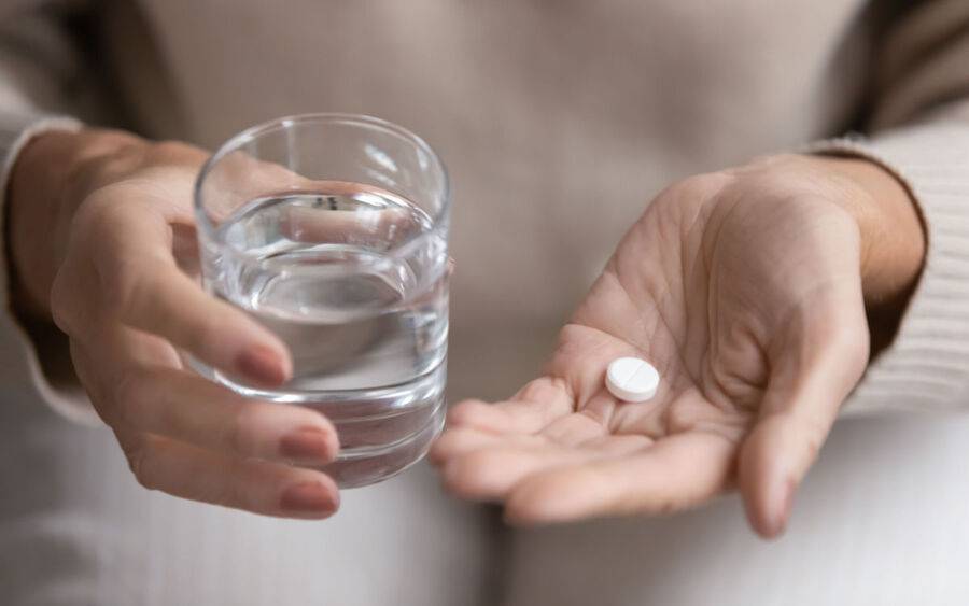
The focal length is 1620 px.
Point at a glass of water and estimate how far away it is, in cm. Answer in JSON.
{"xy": [337, 276], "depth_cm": 46.1}
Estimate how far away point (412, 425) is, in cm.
48.4
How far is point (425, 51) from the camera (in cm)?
62.0
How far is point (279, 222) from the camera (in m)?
0.49
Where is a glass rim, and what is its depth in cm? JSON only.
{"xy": [320, 118], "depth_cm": 49.1}
